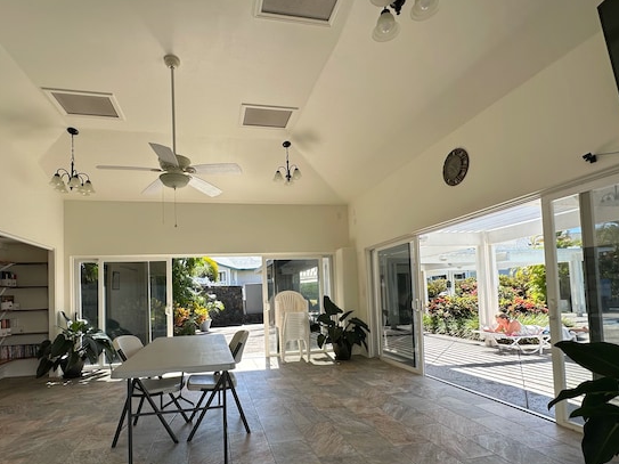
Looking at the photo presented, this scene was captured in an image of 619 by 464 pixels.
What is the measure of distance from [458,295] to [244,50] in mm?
8594

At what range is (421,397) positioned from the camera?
15.4 feet

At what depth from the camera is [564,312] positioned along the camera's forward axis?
3488 mm

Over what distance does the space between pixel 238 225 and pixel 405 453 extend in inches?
206

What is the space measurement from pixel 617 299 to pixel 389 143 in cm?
313

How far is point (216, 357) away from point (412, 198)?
3.43 meters

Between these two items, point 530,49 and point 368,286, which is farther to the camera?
point 368,286

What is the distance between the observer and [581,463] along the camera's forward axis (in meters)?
2.83

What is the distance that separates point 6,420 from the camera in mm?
4551

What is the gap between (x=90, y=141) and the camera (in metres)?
5.96

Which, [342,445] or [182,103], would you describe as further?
[182,103]

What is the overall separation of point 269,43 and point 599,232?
121 inches

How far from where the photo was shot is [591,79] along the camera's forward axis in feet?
9.88

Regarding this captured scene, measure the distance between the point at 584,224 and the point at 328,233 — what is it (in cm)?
511

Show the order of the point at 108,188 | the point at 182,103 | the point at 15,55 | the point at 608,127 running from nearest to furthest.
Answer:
the point at 608,127
the point at 15,55
the point at 182,103
the point at 108,188

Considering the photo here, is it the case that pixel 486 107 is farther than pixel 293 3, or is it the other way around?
pixel 486 107

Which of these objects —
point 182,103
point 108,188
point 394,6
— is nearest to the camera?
point 394,6

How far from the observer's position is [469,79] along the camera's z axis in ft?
12.8

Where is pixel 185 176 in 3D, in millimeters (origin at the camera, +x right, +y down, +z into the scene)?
(-1084, -488, 3910)

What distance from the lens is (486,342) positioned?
27.7 ft

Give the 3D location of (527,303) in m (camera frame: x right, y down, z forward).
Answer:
(4.35, 1.43, 8.76)

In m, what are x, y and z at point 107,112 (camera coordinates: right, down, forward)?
(-2.35, -1.39, 5.23)

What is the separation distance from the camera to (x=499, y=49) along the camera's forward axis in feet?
11.4
